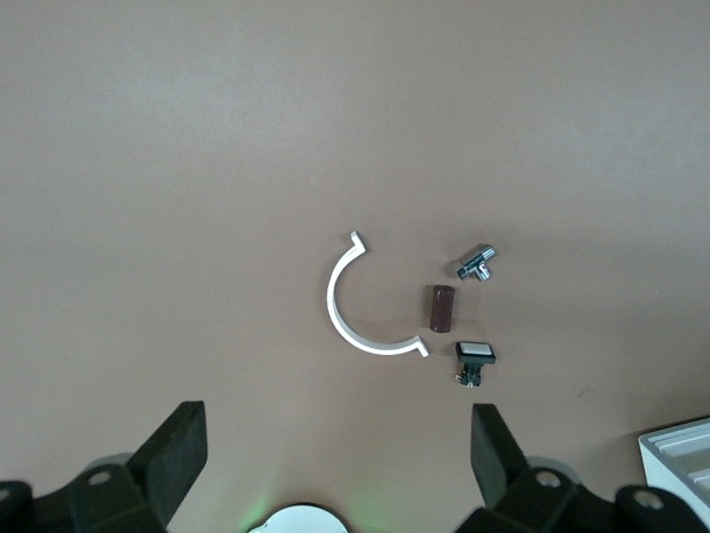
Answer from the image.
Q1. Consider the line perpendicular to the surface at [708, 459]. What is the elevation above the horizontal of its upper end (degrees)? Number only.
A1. 13

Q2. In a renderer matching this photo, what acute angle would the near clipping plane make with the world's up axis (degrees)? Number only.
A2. 76

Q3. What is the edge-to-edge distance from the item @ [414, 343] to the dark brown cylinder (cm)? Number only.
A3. 2.1

